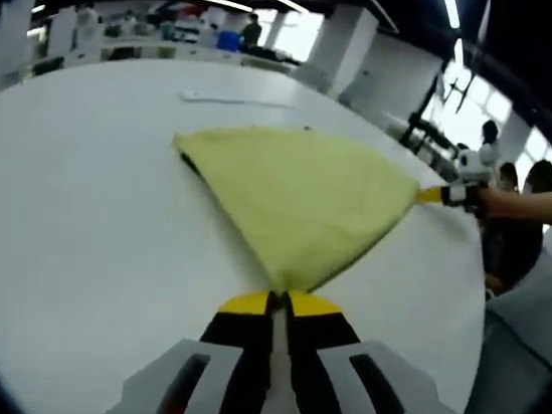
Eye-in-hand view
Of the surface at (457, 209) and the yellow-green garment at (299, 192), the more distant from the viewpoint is the surface at (457, 209).
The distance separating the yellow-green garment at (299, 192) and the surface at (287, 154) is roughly seventy-seven millimetres.
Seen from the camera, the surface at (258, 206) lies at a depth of one hundred sixty-five millimetres.
